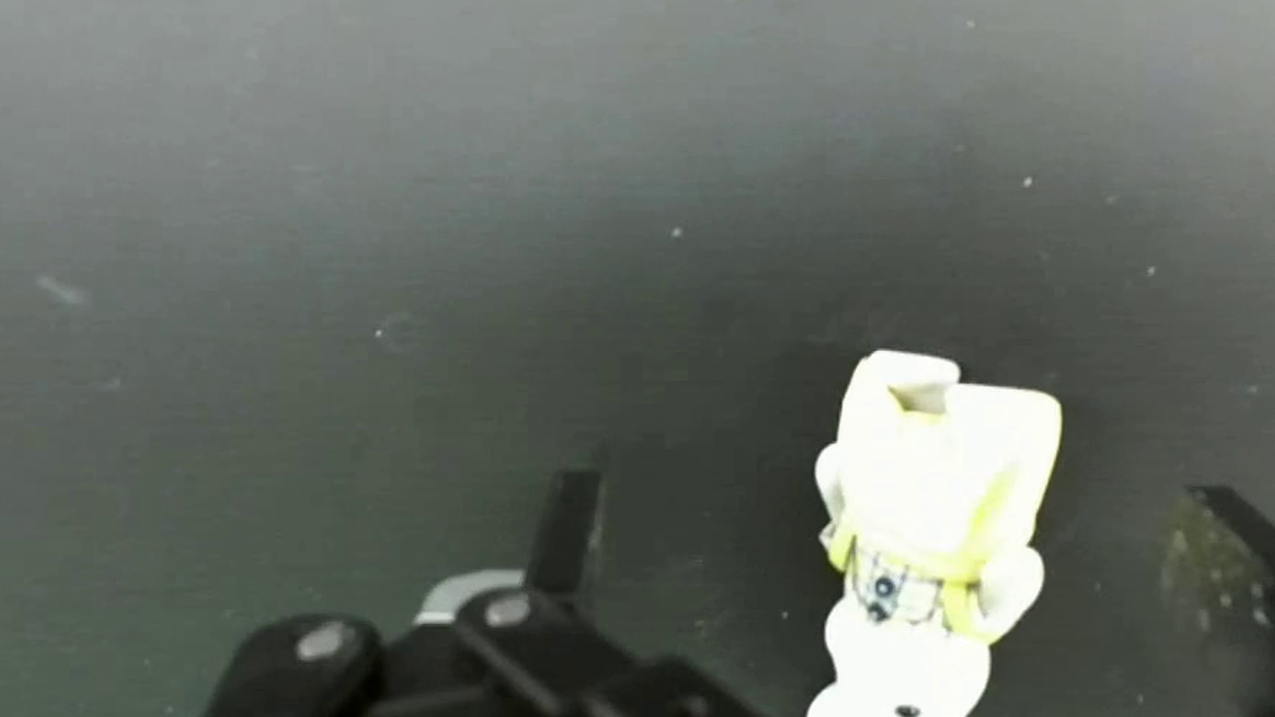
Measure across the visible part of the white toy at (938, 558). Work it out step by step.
Physical size ≈ 4.3 cm
Edges: (820, 544), (1043, 571)
Size in the image = √((1043 − 820)² + (571 − 544)²) = 225 px
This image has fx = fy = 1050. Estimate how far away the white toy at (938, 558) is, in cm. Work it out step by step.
Distance = focal length × physical size / size in the image = 1050 × 4.3 / 225 = 20.1 cm
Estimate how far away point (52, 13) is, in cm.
19.9
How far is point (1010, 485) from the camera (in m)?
0.18
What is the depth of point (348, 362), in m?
0.22
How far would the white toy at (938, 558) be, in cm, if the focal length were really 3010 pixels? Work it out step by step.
Distance = focal length × physical size / size in the image = 3010 × 4.3 / 225 = 57.5 cm
